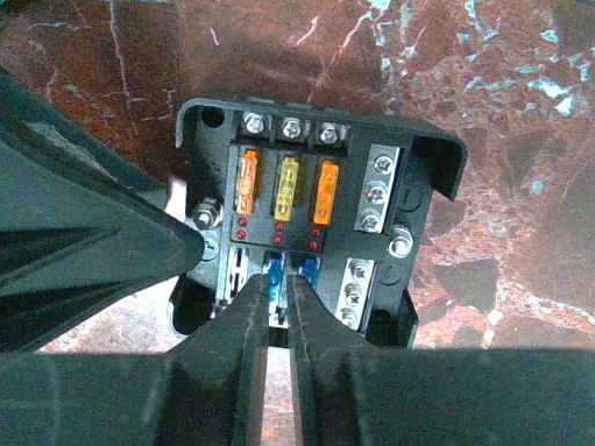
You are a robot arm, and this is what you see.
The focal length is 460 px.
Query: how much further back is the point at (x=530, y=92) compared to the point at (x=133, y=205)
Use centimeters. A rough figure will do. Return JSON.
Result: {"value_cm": 4}
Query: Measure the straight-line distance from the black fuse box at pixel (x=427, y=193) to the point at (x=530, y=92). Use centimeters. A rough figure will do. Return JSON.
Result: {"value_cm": 5}
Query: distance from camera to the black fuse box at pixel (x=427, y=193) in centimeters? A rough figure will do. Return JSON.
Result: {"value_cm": 16}
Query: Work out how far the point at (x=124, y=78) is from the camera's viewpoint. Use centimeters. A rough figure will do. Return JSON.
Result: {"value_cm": 16}
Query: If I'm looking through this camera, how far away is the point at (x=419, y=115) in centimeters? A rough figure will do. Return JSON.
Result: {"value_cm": 17}
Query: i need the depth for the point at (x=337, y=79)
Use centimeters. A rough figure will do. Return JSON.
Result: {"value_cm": 16}
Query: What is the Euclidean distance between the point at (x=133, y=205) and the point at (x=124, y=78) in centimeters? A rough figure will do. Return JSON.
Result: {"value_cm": 6}
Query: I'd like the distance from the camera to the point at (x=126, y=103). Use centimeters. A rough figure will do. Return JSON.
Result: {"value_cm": 16}
